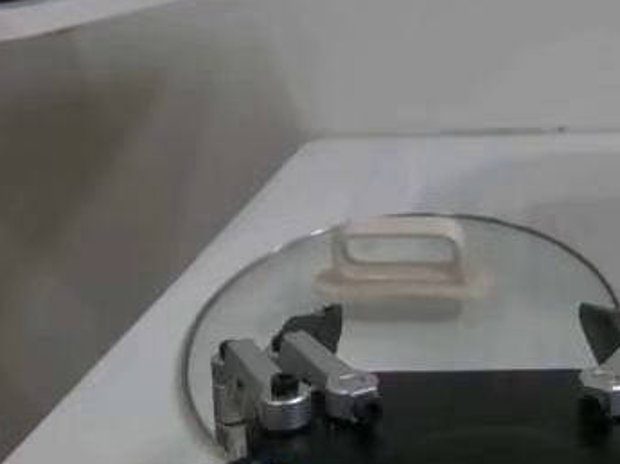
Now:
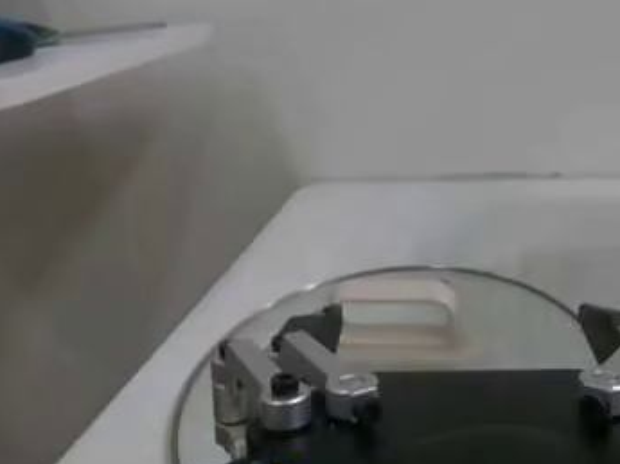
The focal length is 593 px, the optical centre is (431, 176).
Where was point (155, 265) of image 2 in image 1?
[162, 221]
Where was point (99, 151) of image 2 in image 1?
[105, 106]
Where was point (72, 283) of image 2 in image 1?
[80, 239]
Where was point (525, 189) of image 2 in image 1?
[532, 143]
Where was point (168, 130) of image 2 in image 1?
[172, 84]
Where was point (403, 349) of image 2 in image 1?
[410, 285]
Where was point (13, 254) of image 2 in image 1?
[21, 210]
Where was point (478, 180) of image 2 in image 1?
[485, 135]
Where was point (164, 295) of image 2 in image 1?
[171, 251]
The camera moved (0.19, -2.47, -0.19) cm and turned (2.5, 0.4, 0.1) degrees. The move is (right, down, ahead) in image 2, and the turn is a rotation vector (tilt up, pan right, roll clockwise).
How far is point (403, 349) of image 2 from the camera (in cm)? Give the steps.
Same point in image 1: (410, 285)
Lens distortion: small
Without the rotation = (410, 285) rotated by (-2.5, -0.4, -0.1) degrees = (406, 312)
Shift in y = 312 - 349 = -37 px
Pixels from centre = 312 - 176 = 136 px
Depth = (focal length * move down - pixels from centre * move ahead) / shift = (593 * (-2.47) - 136 * (-0.19)) / (-37) = (-1464.71 - (-25.84)) / (-37) = -1438.87 / (-37) = 38.9 cm
